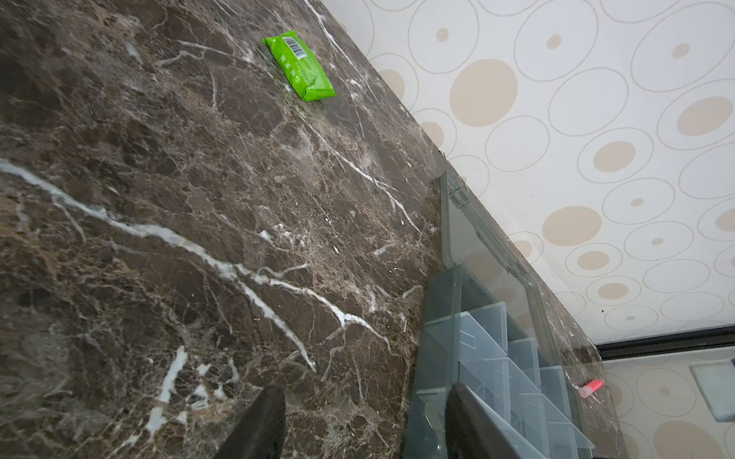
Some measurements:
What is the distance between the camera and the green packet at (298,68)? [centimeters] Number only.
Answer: 31.4
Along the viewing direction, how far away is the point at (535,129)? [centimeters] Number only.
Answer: 53.6
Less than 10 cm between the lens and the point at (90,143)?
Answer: no
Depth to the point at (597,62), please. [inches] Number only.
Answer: 17.9
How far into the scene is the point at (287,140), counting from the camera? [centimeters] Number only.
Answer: 29.0
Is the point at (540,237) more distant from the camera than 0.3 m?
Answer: yes
